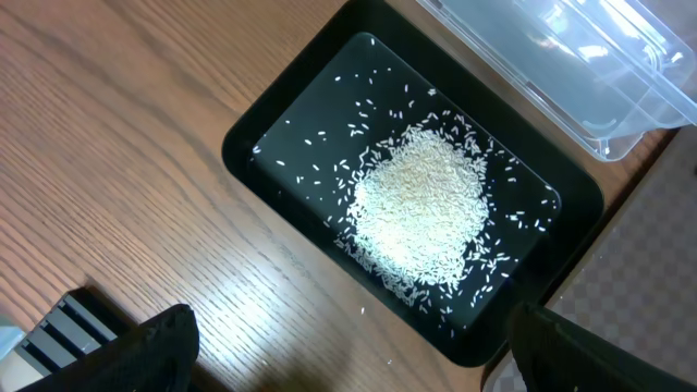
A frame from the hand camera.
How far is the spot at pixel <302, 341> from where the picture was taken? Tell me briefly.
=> The z-distance from the camera to the spot at pixel <302, 341> is 30.4 cm.
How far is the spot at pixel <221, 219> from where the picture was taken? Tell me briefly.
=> The z-distance from the camera to the spot at pixel <221, 219> is 30.7 cm.
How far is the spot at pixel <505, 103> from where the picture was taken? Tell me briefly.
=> The z-distance from the camera to the spot at pixel <505, 103> is 28.7 cm.
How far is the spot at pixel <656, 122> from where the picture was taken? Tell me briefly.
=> The z-distance from the camera to the spot at pixel <656, 122> is 26.1 cm.
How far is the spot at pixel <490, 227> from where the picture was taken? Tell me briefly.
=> The z-distance from the camera to the spot at pixel <490, 227> is 31.5 cm.
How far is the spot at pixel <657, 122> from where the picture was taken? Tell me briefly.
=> The z-distance from the camera to the spot at pixel <657, 122> is 26.1 cm.
